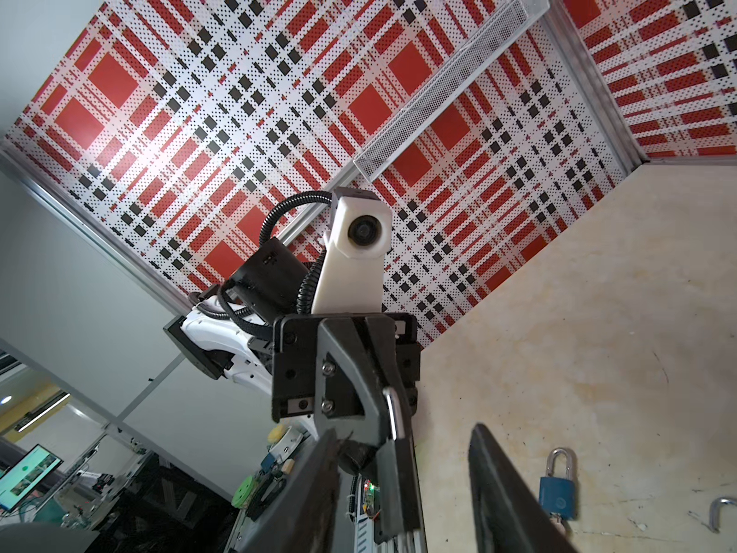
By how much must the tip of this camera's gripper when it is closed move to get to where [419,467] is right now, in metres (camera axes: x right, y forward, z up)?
(0.080, 0.431, -0.256)

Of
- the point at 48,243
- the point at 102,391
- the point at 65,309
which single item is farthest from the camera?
the point at 102,391

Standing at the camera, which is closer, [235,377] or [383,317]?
[383,317]

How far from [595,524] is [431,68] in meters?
0.749

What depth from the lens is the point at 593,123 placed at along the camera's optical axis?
667 millimetres

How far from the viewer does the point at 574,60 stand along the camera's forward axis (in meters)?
0.615

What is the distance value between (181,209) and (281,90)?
34.1 centimetres

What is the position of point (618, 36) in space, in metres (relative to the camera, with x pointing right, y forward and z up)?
(0.467, 0.523, 0.419)

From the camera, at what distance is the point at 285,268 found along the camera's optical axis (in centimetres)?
27.2

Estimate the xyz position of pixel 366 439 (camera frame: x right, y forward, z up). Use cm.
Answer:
(0.0, 14.6, -7.1)

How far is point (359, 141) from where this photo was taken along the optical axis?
0.698 m

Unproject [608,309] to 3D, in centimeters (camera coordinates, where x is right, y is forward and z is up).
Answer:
(37.7, 44.9, -4.8)

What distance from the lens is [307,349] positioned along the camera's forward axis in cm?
20.2

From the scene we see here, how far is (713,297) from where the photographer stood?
0.345m

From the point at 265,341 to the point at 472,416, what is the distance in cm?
36.7

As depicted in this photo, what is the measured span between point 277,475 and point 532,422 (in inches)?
26.84

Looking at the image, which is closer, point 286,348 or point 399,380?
point 399,380

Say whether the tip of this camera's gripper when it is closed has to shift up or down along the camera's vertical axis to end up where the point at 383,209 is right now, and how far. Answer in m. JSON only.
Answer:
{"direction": "up", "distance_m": 0.087}

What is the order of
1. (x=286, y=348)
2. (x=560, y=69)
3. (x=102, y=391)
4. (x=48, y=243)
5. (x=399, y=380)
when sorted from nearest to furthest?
(x=399, y=380) → (x=286, y=348) → (x=560, y=69) → (x=48, y=243) → (x=102, y=391)

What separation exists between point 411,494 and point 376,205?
148mm

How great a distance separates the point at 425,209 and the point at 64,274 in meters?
0.867

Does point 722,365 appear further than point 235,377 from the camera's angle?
No

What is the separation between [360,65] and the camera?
0.655 m

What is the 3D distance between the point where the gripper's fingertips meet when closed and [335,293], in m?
0.129

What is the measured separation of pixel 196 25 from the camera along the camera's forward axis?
641 mm

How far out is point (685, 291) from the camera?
1.230 ft

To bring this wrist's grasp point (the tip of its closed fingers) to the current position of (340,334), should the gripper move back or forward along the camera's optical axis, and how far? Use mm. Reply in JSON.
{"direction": "forward", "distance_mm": 90}
